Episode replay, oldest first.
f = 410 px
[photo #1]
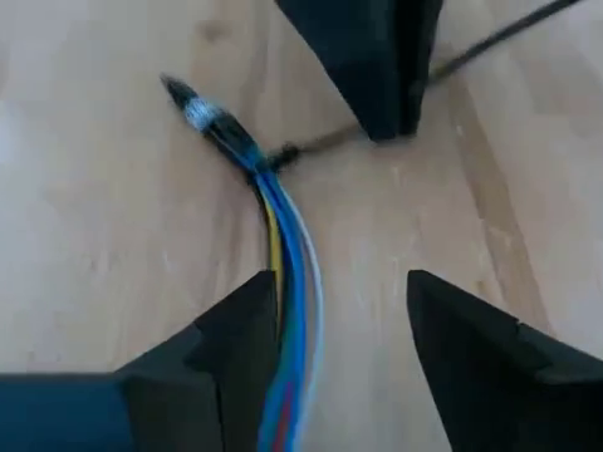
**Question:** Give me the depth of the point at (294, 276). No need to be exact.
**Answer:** ~15 cm

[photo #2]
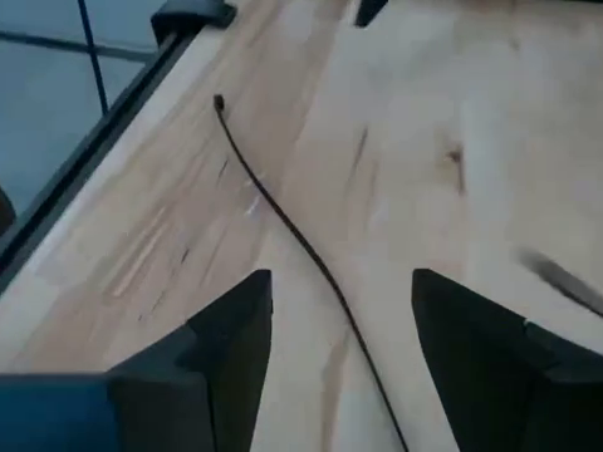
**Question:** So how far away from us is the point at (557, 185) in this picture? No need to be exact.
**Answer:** ~20 cm

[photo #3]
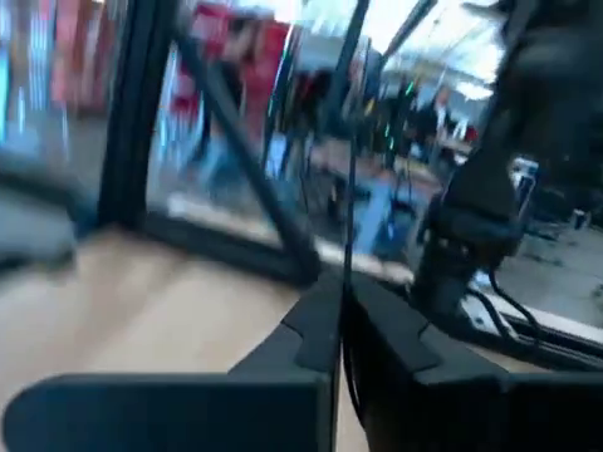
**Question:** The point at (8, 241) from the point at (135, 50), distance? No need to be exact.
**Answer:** ~21 cm

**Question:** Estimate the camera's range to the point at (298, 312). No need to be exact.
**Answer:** ~8 cm

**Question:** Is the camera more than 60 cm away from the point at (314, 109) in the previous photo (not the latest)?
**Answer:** Nope

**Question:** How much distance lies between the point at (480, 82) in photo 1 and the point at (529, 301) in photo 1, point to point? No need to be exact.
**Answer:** ~12 cm

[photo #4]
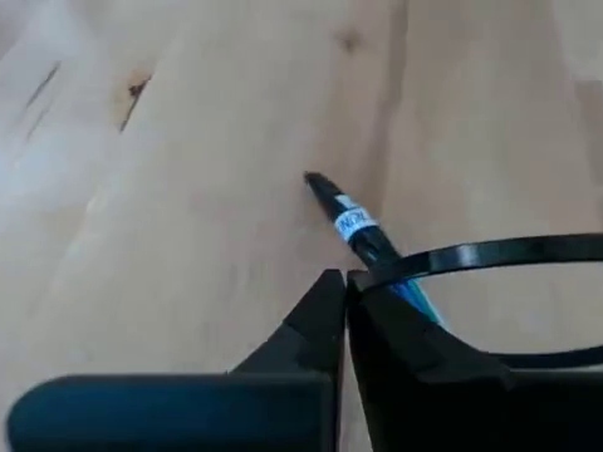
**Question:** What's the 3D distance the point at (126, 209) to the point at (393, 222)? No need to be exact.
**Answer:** ~11 cm

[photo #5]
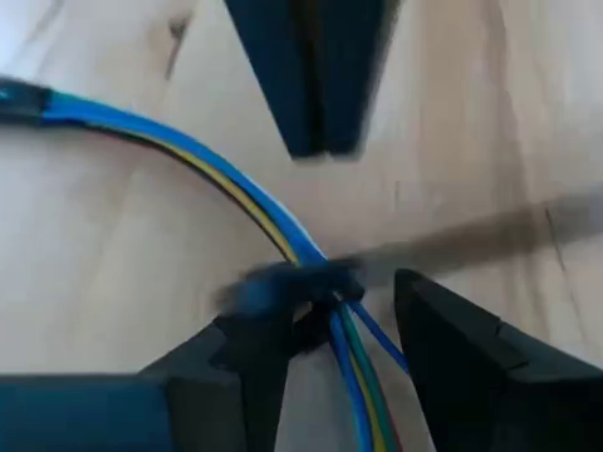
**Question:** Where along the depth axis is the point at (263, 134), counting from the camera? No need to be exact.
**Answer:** ~13 cm

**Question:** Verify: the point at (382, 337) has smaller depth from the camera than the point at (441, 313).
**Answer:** Nope

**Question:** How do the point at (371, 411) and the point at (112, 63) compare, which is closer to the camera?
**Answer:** The point at (371, 411)

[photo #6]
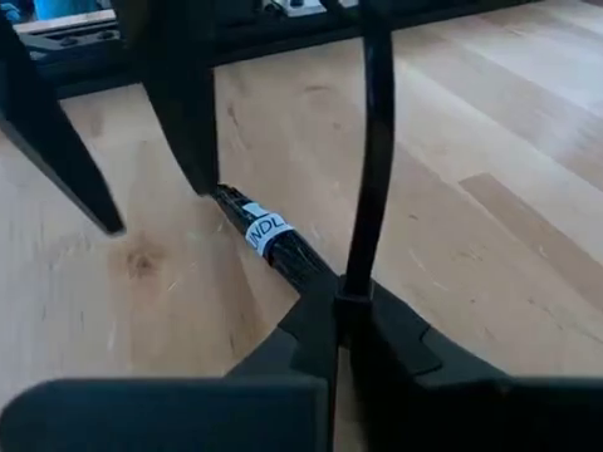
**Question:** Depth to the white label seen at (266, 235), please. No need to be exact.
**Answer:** ~13 cm

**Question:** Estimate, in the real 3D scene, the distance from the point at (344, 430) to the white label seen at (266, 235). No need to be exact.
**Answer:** ~6 cm

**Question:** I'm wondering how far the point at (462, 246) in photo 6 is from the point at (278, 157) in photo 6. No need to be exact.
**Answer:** ~9 cm

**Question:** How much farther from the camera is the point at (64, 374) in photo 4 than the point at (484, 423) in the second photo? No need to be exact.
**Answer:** 7 cm

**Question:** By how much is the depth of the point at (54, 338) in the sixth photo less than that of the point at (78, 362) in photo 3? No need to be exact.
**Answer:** 13 cm

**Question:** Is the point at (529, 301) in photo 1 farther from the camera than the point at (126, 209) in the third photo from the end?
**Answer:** Nope

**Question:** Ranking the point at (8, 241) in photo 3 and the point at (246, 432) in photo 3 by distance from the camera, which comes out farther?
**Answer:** The point at (8, 241) in photo 3

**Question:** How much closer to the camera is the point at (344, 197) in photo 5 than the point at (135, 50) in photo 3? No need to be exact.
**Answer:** 27 cm

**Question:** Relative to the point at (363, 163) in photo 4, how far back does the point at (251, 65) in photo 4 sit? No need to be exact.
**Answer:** ~3 cm

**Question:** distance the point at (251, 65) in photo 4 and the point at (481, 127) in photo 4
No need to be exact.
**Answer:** ~12 cm

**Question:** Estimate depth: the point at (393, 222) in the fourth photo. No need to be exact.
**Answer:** ~17 cm

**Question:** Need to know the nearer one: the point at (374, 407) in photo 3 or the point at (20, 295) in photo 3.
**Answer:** The point at (374, 407) in photo 3

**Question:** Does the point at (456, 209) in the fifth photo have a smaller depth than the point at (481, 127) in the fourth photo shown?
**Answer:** Yep

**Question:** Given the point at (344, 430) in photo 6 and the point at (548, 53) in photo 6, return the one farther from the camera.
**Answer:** The point at (548, 53) in photo 6

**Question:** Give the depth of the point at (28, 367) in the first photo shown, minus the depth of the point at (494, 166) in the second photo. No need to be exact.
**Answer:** -8 cm

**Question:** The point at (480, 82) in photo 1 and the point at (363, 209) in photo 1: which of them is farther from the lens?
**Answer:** The point at (480, 82) in photo 1

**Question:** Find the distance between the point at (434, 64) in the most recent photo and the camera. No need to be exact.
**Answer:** ~23 cm

